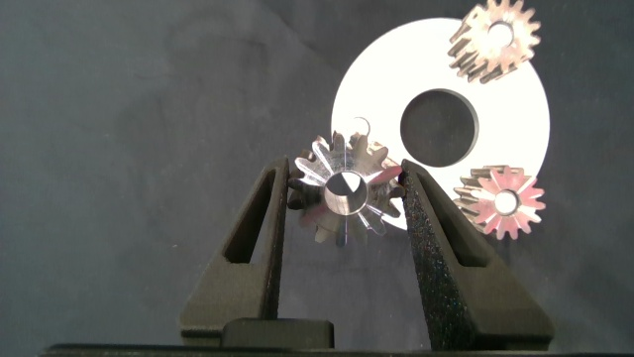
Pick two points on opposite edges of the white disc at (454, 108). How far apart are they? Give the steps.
Real size: about 13.6 cm
Edge pixels: (360, 54), (542, 159)
Size in the image = sqrt((542 - 360)^2 + (159 - 54)^2) = 210 px
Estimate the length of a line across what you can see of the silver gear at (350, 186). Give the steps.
Real size: about 3.5 cm
Edge pixels: (345, 140), (357, 237)
Size in the image = sqrt((357 - 345)^2 + (237 - 140)^2) = 98 px
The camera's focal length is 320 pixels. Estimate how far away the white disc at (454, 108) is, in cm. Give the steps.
Distance from the camera = focal length * real size / size in the image = 320 * 13.6 / 210 = 20.7 cm
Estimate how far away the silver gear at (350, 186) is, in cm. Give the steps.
Distance from the camera = focal length * real size / size in the image = 320 * 3.5 / 98 = 11.4 cm
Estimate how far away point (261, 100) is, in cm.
21.6
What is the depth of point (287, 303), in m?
0.224
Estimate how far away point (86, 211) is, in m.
0.224
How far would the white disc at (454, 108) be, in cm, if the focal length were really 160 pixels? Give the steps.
Distance from the camera = focal length * real size / size in the image = 160 * 13.6 / 210 = 10.4 cm
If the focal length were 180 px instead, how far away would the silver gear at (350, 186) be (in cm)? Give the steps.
Distance from the camera = focal length * real size / size in the image = 180 * 3.5 / 98 = 6.4 cm
